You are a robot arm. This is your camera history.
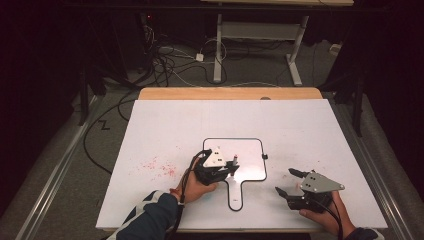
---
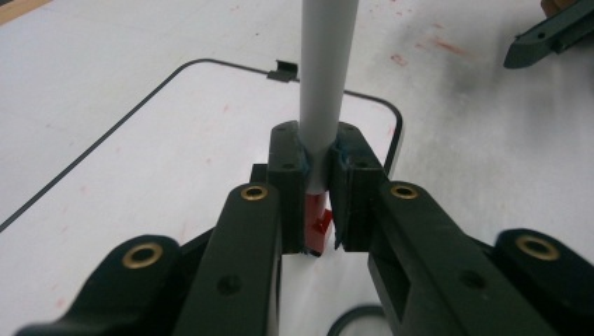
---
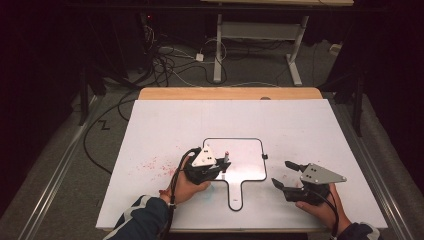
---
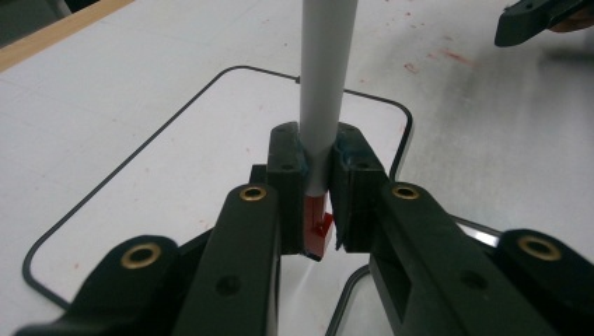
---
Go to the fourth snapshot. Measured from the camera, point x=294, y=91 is 0.237 meters away.
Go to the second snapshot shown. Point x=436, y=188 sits 0.156 meters from the camera.
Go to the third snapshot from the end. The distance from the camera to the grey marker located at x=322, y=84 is 0.083 meters.
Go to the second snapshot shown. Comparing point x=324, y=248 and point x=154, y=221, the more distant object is point x=154, y=221.
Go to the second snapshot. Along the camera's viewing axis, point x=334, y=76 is 0.082 meters out.
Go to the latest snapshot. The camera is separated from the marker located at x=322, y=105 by 0.088 meters.
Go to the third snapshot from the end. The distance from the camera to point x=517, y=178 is 0.159 meters.
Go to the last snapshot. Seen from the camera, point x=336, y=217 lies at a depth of 0.094 meters.
